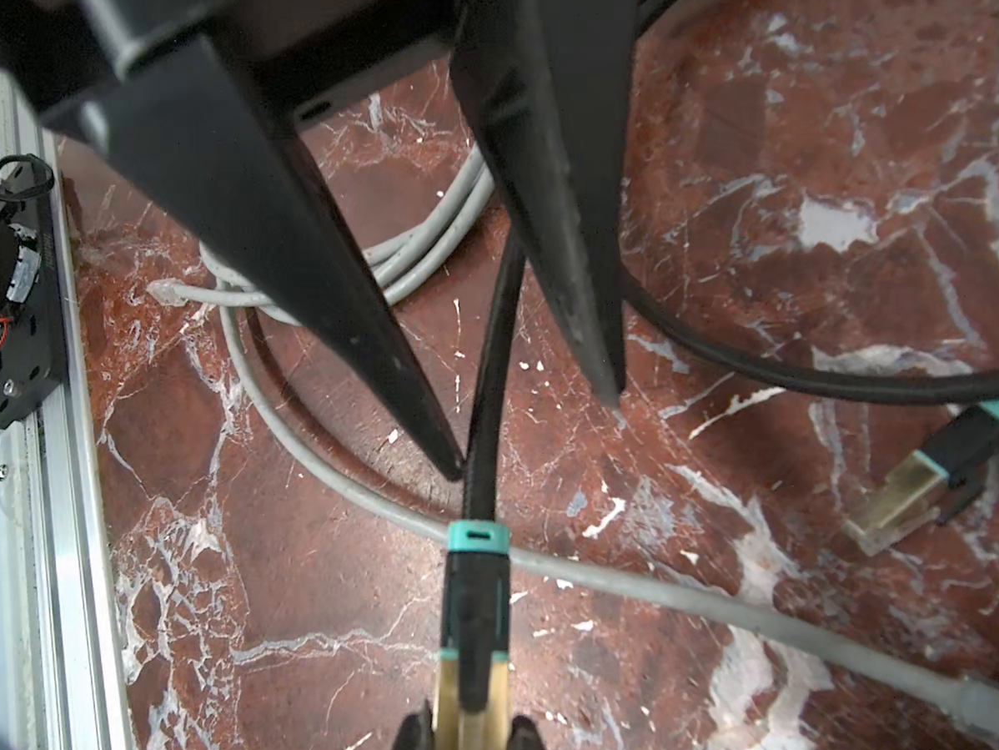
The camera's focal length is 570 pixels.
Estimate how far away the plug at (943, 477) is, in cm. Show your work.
Physical span ≈ 1.8 cm
Opposite edges: (918, 449), (968, 505)
Span in the image = √((968 - 918)² + (505 - 449)²) = 75 px
Depth = focal length · physical span / span in the image = 570 · 1.8 / 75 = 13.7 cm
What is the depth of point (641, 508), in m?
0.17
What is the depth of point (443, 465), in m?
0.11
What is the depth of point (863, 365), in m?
0.15
